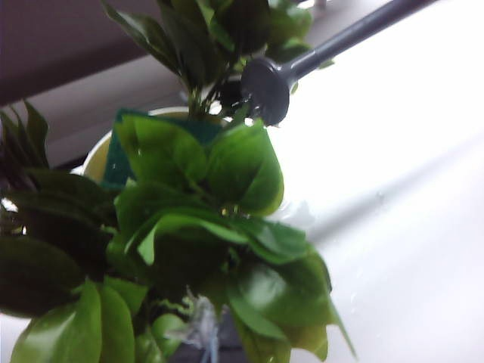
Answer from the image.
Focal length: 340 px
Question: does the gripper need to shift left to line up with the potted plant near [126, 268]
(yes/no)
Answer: yes

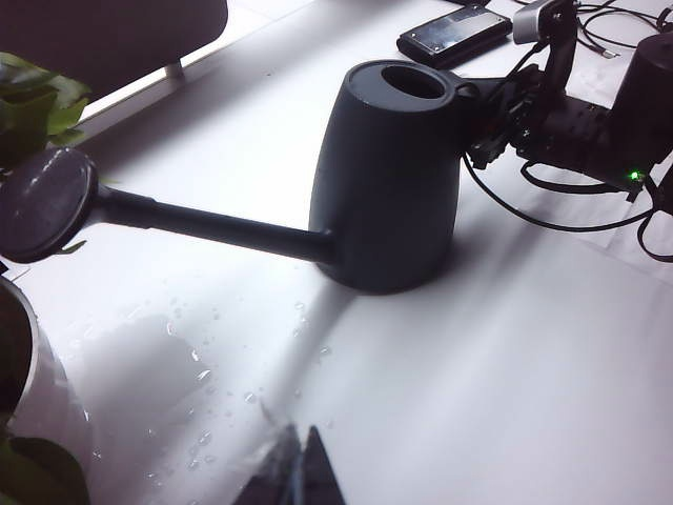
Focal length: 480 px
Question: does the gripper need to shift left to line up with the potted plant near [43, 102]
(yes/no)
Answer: yes

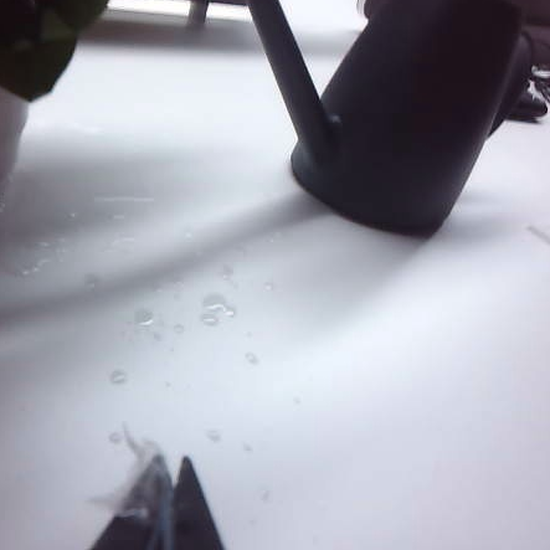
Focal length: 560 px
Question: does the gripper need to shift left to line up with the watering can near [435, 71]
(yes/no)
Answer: no

